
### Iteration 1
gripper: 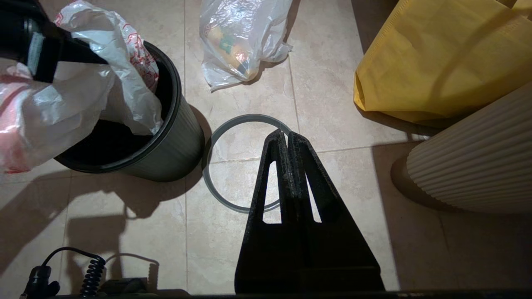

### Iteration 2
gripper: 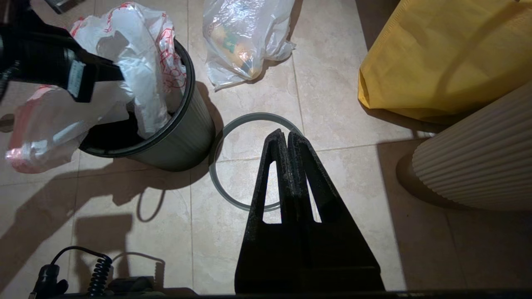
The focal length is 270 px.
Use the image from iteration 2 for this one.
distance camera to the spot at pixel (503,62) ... 16 inches.
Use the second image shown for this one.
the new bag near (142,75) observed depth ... 15 inches.
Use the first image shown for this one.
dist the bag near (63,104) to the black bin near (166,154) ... 8 inches.
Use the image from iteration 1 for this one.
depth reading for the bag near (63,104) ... 12 inches.
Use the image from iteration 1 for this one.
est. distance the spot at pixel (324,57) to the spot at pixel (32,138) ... 26 inches.
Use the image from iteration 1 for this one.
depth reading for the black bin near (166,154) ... 20 inches.
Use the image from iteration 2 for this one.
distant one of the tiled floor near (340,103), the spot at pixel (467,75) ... The tiled floor near (340,103).
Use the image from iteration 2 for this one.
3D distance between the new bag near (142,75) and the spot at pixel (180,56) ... 5 inches.
